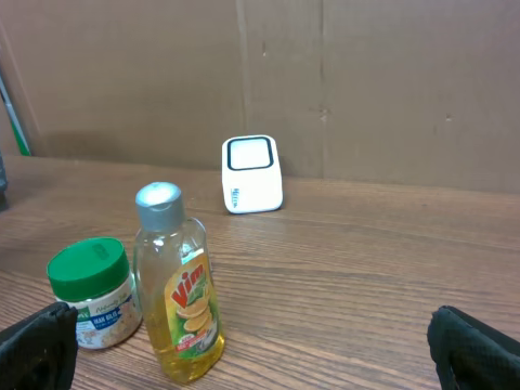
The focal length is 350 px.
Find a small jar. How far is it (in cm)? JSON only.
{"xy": [88, 270], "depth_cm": 29.8}
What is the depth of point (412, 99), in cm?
53.8
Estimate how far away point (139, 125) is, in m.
0.776
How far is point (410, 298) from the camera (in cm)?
35.5
